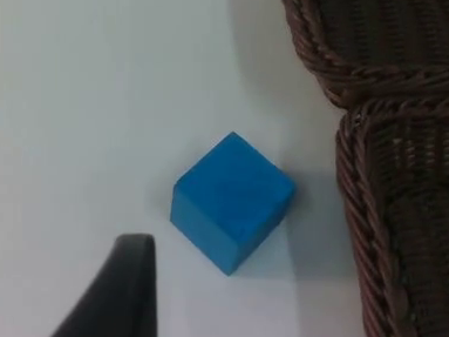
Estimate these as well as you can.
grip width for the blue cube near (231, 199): 66 millimeters
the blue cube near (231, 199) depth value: 386 millimeters
